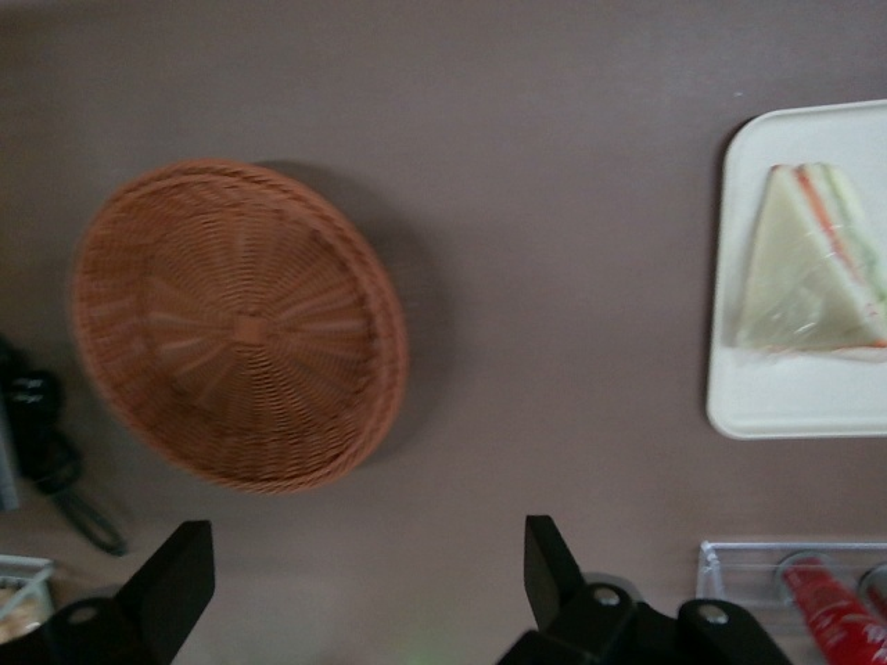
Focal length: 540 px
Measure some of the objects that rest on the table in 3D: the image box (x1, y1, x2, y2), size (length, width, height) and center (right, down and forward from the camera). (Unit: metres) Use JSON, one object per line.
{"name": "brown wicker basket", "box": [72, 159, 407, 493], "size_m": [0.283, 0.281, 0.058], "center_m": [-0.169, -0.001, 0.472]}

